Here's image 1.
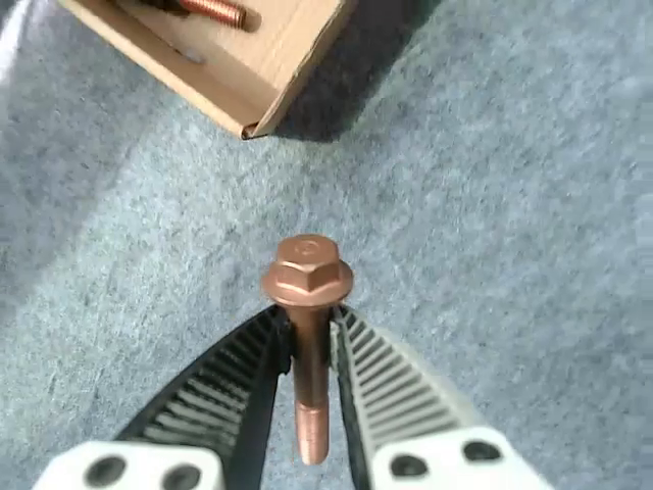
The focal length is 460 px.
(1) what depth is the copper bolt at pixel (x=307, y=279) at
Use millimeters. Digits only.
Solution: 110
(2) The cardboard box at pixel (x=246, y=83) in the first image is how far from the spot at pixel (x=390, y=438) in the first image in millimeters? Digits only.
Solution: 172
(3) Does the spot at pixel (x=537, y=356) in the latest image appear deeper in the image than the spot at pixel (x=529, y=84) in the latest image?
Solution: Yes
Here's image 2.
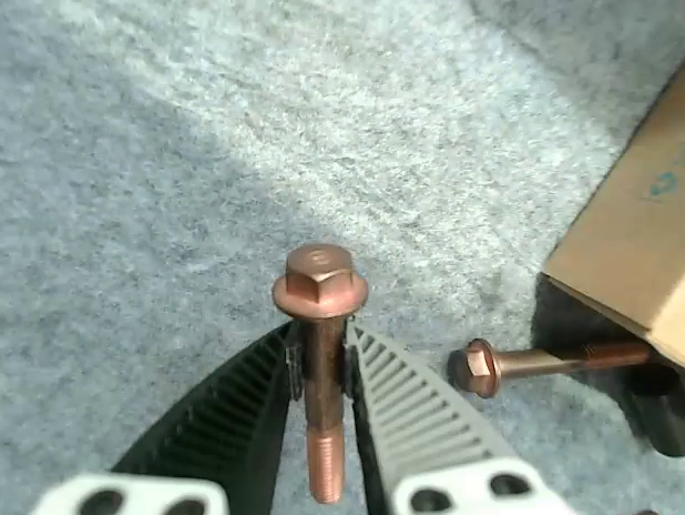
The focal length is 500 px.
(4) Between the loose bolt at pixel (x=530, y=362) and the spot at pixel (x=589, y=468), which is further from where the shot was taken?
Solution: spot at pixel (x=589, y=468)
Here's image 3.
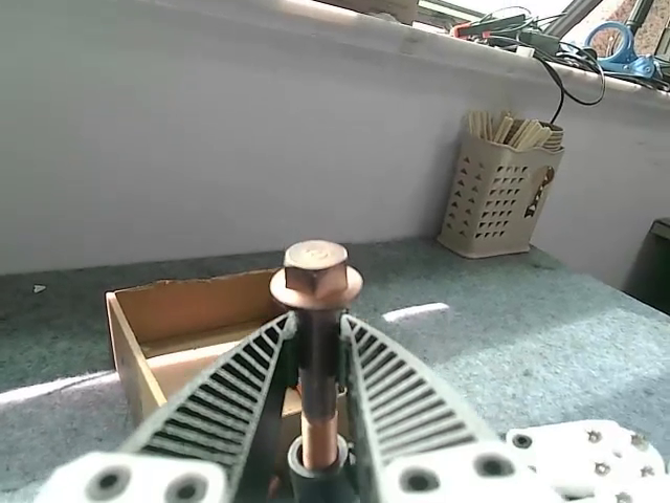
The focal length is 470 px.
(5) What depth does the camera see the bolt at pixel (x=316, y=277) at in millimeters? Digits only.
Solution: 109
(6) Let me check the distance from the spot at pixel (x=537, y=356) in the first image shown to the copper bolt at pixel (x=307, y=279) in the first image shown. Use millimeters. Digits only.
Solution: 171
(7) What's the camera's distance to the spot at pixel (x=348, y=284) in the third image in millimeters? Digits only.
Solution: 116
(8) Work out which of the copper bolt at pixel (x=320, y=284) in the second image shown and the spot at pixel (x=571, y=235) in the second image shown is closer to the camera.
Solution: copper bolt at pixel (x=320, y=284) in the second image shown
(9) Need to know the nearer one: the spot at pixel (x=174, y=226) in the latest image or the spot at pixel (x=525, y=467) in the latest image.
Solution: spot at pixel (x=525, y=467) in the latest image
